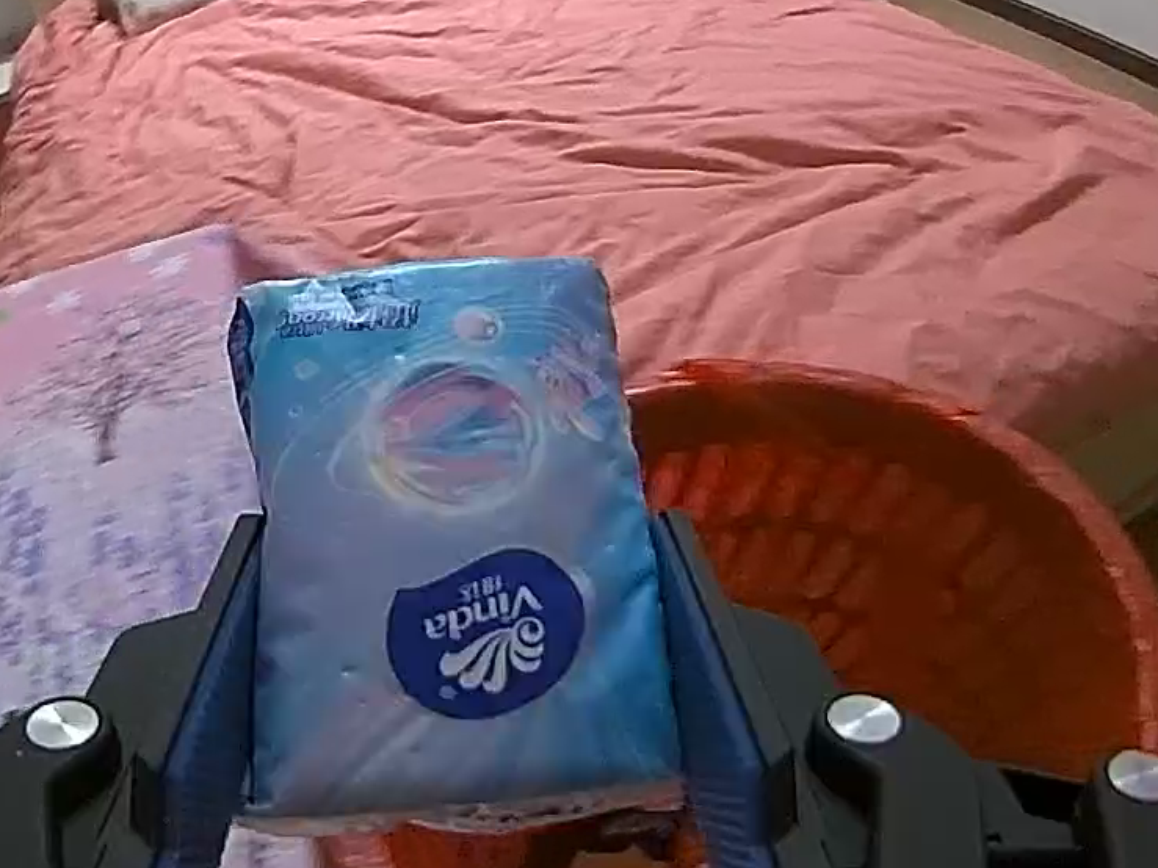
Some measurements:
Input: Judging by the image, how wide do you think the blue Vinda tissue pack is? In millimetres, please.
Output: Roughly 44 mm.
